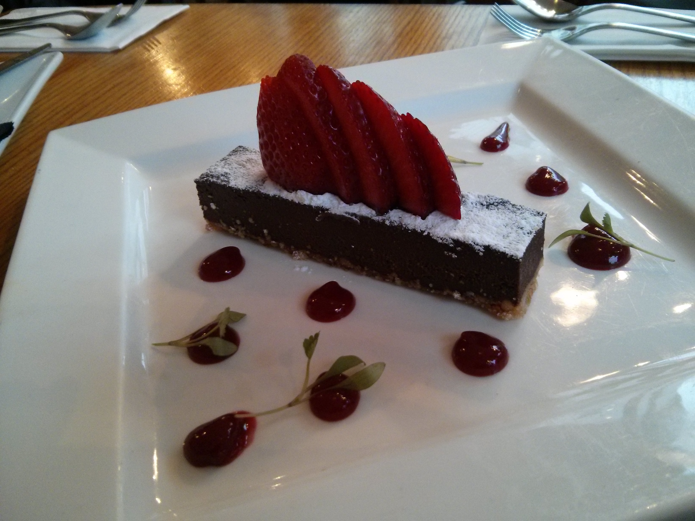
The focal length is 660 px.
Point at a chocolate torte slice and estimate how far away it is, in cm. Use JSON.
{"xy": [387, 238], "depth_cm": 21.1}
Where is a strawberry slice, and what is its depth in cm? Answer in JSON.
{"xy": [323, 124], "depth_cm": 20.5}
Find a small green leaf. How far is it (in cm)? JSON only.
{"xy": [363, 378], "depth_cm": 17.7}
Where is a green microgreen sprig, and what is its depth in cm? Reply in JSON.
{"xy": [338, 367], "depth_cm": 18.2}
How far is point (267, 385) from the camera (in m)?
0.188
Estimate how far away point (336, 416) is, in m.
0.176
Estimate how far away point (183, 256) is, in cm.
23.4
